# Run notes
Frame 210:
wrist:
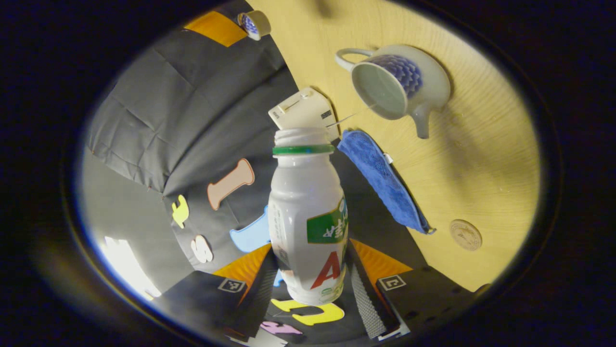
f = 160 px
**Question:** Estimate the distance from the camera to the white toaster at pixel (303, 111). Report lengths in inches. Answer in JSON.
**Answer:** {"value_in": 15.2}

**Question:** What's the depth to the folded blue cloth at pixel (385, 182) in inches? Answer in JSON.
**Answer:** {"value_in": 14.5}

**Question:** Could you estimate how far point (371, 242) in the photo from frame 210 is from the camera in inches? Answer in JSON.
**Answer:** {"value_in": 19.3}

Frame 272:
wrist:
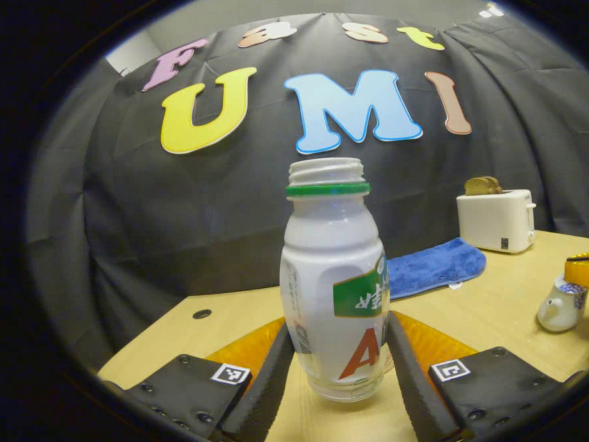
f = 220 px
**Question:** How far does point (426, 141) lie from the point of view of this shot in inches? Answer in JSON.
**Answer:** {"value_in": 19.4}

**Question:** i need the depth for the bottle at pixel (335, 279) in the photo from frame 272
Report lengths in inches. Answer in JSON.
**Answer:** {"value_in": 3.2}

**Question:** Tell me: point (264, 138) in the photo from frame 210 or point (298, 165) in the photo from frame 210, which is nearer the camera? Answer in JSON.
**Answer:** {"value": "point (298, 165) in the photo from frame 210"}

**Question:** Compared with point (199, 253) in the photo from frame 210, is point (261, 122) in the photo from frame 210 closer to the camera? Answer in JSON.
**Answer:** {"value": true}

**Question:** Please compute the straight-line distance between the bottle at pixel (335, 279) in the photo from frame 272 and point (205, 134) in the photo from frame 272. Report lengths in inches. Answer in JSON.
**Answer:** {"value_in": 25.1}

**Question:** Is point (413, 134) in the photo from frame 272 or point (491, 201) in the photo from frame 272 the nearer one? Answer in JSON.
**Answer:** {"value": "point (491, 201) in the photo from frame 272"}

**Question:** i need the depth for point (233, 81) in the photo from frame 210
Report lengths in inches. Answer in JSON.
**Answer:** {"value_in": 17.8}

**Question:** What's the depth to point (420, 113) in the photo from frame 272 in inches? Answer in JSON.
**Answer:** {"value_in": 19.2}

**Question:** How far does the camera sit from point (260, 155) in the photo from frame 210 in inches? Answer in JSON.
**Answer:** {"value_in": 24.0}

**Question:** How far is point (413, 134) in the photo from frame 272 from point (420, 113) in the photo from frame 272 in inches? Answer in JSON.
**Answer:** {"value_in": 4.1}

